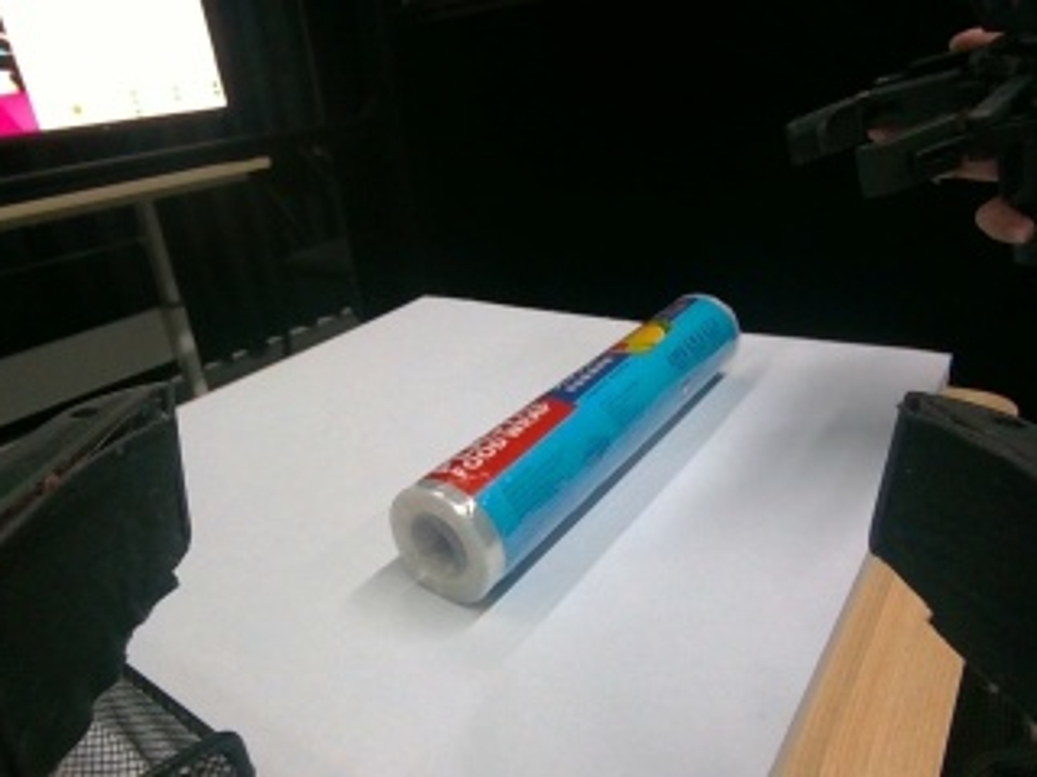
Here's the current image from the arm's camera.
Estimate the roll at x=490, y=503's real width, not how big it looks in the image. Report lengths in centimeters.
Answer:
Approx. 6.1 cm
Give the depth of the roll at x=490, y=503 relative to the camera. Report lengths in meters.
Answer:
Approx. 0.303 m
